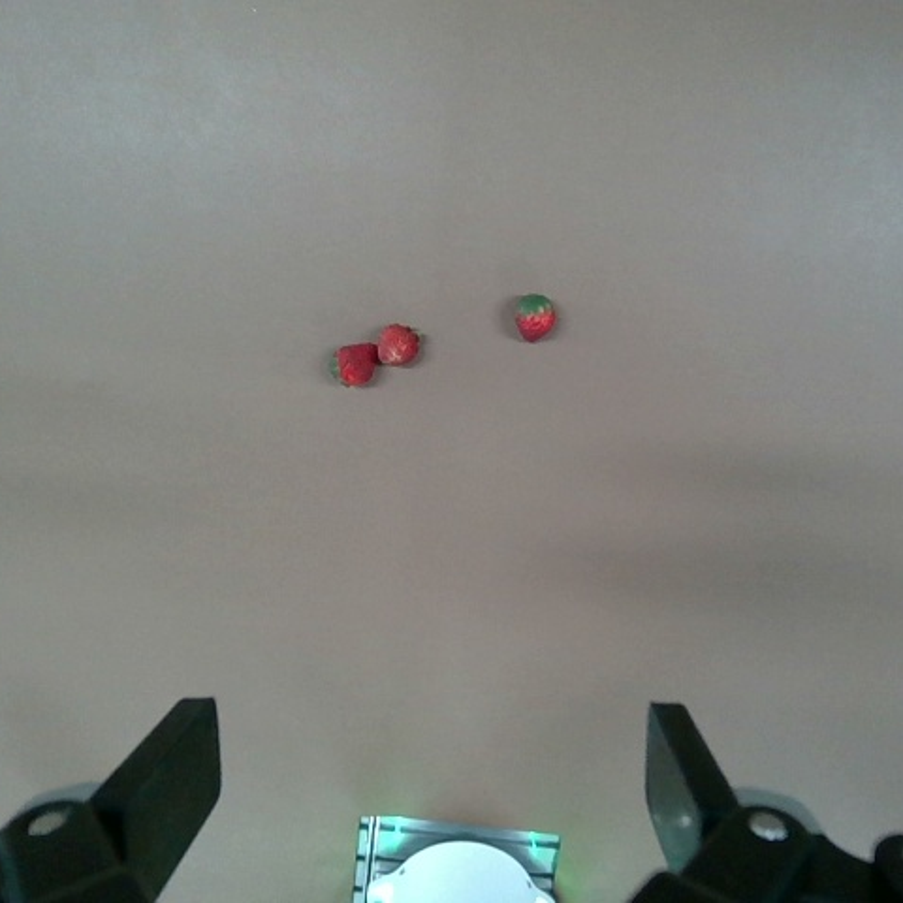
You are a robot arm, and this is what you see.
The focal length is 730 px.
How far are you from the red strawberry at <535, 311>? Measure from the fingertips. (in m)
0.417 m

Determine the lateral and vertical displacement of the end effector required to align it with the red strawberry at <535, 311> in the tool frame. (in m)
0.050 m right, 0.121 m up

